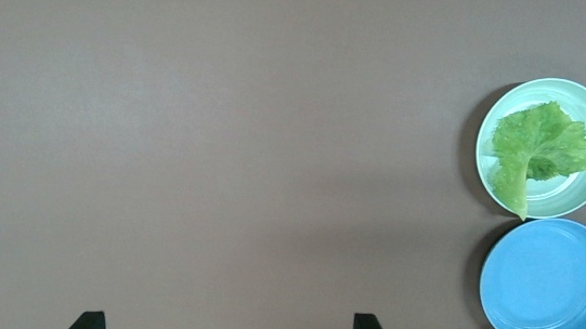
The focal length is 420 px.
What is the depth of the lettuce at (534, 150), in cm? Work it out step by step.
Physical span ≈ 14.3 cm
Endpoints: (491, 185), (573, 120)
Span in the image = √((573 − 491)² + (185 − 120)²) = 105 px
Depth = focal length × physical span / span in the image = 420 × 14.3 / 105 = 57.2 cm
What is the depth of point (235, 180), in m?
0.62
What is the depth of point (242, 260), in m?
0.63
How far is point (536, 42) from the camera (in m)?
0.60
